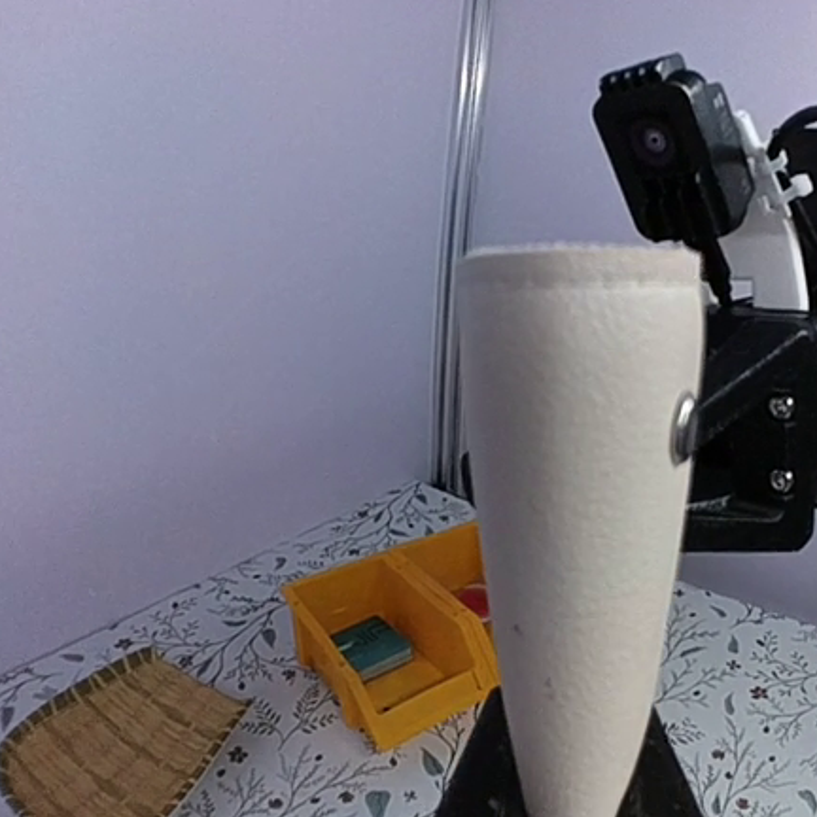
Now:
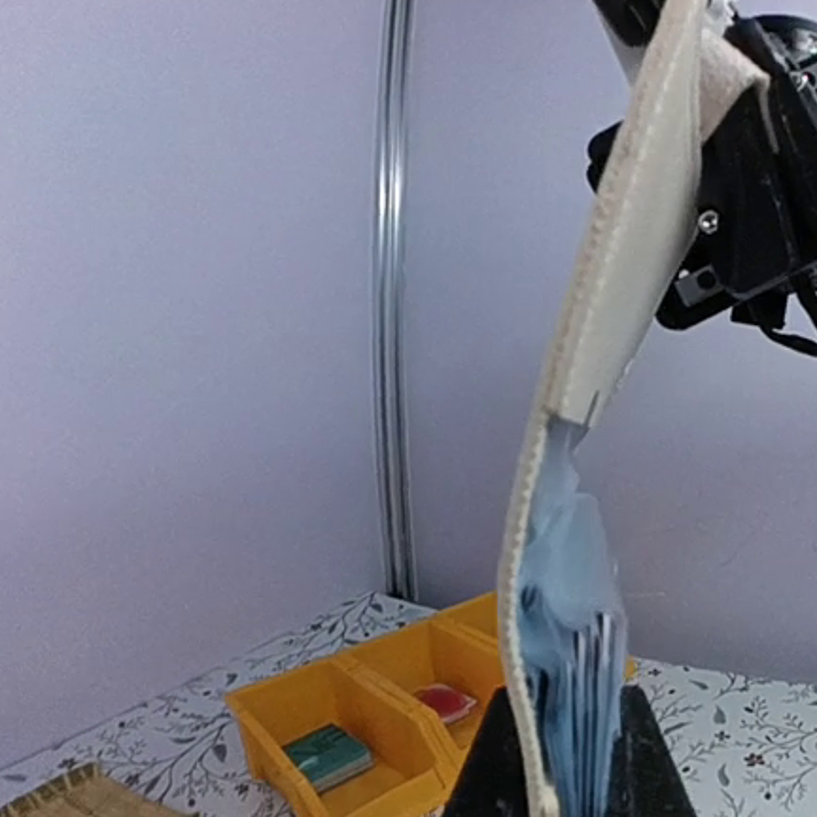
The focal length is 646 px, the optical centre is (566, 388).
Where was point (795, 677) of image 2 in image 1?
[806, 617]
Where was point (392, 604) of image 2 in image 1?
[436, 496]
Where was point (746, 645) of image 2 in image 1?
[765, 578]
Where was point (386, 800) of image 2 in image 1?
[427, 698]
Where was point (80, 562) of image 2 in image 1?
[145, 453]
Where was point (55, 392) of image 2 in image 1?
[129, 291]
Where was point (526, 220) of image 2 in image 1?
hidden
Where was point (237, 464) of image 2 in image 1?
[301, 358]
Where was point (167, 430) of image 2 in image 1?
[236, 325]
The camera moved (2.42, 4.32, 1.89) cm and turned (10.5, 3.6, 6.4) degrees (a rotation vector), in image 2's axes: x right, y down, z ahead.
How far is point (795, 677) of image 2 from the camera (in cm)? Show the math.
Match in image 1: (806, 617)
Lens distortion: too large to triangulate
Estimated depth ≈ 68.5 cm
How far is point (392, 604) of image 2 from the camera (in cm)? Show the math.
Match in image 1: (436, 496)
Lens distortion: too large to triangulate
Estimated depth ≈ 82.3 cm
